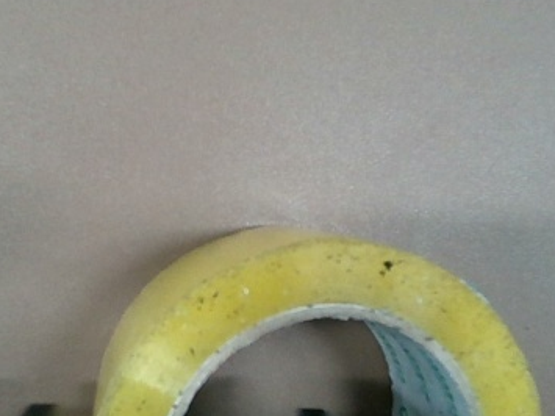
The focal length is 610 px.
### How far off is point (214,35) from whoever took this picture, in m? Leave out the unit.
0.176

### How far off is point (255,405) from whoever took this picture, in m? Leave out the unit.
0.179

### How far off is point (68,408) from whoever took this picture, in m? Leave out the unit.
0.166

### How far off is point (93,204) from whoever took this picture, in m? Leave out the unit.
0.168

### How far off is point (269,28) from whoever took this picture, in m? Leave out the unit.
0.180

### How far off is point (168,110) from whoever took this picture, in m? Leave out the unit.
0.173

